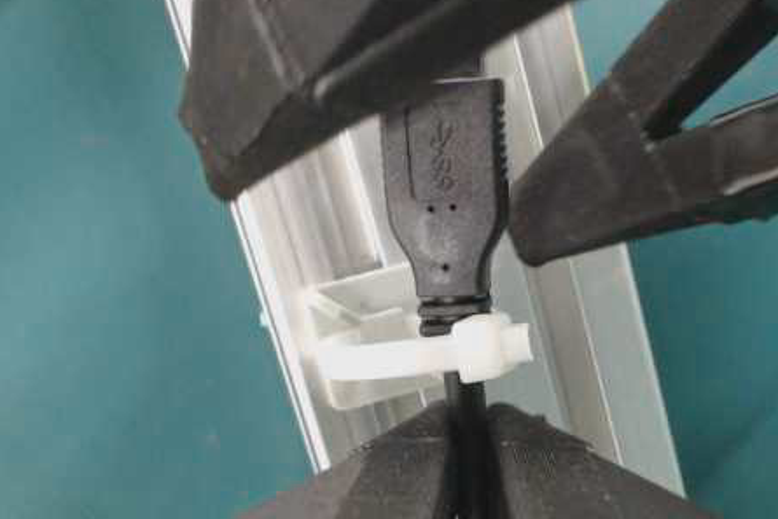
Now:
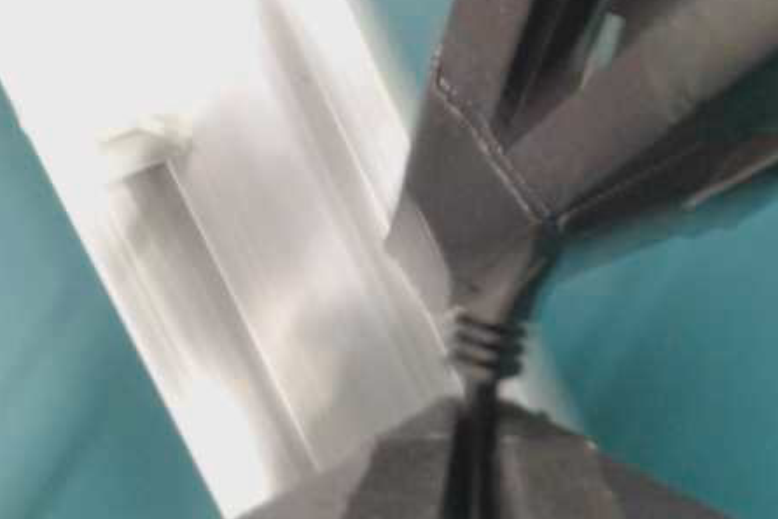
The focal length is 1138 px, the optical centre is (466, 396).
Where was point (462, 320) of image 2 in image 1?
moved
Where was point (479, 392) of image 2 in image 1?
moved
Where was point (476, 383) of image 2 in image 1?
moved
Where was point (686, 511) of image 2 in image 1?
on the gripper
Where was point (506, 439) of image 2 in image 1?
on the gripper
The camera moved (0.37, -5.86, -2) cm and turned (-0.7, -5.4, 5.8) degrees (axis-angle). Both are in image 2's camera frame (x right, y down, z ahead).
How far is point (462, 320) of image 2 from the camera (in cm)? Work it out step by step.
Match in image 1: it moved, so can't triangulate
Depth by eye ~ 13.5 cm
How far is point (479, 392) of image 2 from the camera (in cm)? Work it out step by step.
Match in image 1: it moved, so can't triangulate
Depth by eye ~ 13.5 cm
